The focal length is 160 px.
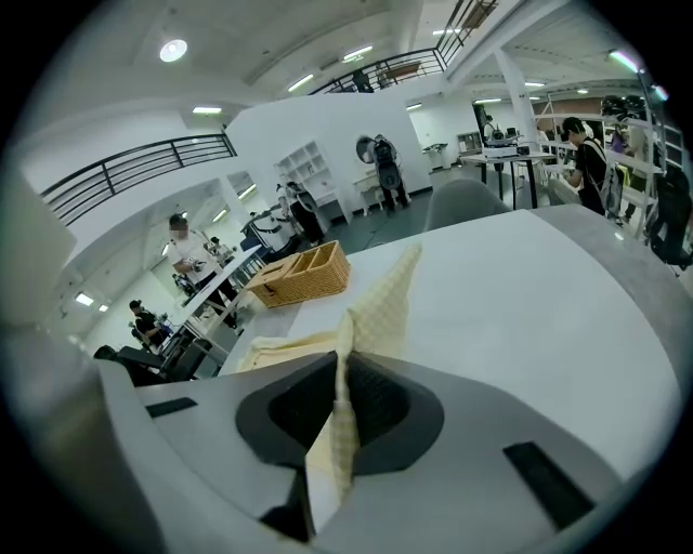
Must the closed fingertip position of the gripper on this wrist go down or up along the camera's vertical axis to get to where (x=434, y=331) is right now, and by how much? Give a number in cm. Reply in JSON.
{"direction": "down", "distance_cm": 3.9}

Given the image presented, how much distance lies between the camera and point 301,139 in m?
2.83

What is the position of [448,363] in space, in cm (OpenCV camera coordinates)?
(13.9, 12.3, 18.5)

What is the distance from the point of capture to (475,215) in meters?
0.56

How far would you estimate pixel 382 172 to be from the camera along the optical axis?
99.32 inches

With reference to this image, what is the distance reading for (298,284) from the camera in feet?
1.37

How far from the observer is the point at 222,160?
2865 millimetres

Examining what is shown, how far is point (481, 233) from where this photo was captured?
1.150ft

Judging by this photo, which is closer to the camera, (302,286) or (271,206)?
(302,286)

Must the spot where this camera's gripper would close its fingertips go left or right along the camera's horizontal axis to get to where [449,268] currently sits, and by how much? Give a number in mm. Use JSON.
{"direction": "right", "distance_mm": 228}

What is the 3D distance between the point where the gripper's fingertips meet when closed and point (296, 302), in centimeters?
38.8

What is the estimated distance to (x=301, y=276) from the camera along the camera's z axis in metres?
0.40

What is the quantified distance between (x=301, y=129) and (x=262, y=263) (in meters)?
3.03

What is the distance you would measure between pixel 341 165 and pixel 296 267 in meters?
3.46

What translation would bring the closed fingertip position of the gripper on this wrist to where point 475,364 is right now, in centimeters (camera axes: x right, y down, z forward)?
(17.7, 6.7, 5.8)

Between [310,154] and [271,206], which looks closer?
[310,154]

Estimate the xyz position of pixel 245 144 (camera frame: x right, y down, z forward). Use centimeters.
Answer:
(-250.6, -318.2, 302.8)

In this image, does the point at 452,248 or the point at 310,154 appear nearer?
the point at 452,248

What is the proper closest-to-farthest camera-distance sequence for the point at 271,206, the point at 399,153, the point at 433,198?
the point at 433,198 < the point at 399,153 < the point at 271,206

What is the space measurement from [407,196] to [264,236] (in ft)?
10.03

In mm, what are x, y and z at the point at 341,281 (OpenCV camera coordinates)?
(-13, 23, 406)

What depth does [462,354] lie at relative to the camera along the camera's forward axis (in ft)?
0.60

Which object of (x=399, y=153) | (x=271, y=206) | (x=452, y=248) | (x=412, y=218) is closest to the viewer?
(x=452, y=248)

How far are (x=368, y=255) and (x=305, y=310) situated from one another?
0.24 m

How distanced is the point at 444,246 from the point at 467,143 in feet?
21.34

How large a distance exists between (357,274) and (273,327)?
27.7 centimetres

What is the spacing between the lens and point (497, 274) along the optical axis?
24.7 cm
